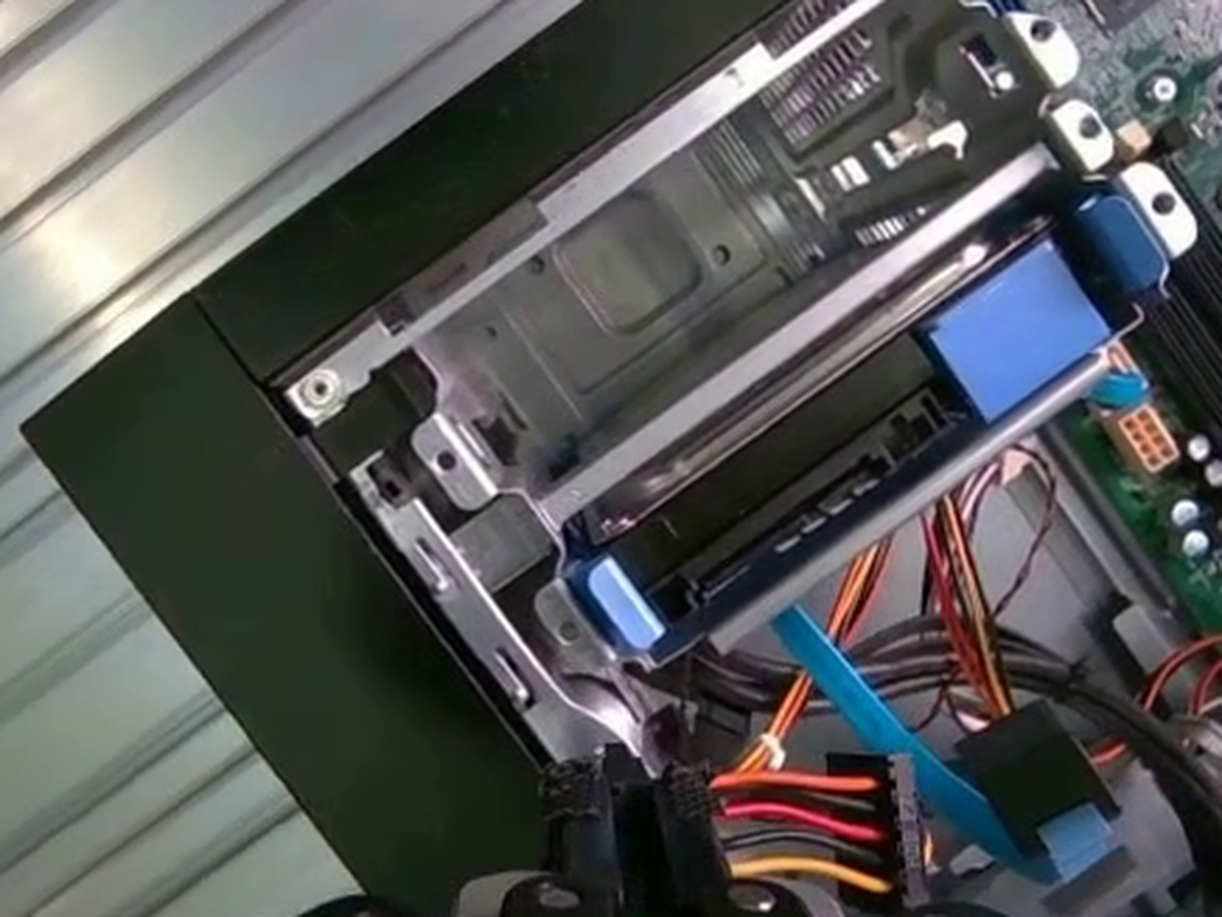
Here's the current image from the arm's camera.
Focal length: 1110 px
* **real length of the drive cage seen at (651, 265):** 0.14 m.
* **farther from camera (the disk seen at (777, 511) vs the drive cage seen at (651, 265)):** The drive cage.
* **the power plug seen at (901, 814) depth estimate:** 0.19 m.
